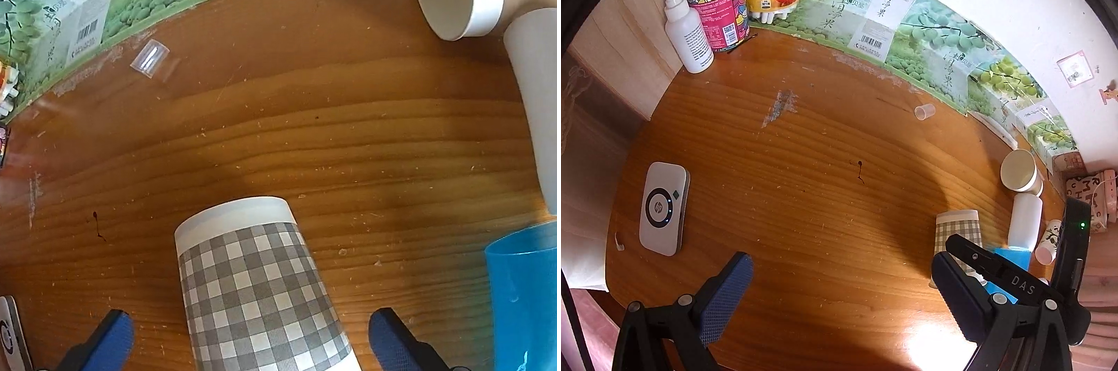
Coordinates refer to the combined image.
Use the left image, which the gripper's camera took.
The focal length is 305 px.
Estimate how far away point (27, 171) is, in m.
0.255
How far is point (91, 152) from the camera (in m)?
0.209
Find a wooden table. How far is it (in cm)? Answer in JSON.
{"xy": [296, 125], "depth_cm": 15.1}
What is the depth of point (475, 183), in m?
0.116
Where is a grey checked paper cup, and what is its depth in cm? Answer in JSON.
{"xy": [264, 317], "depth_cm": 9.5}
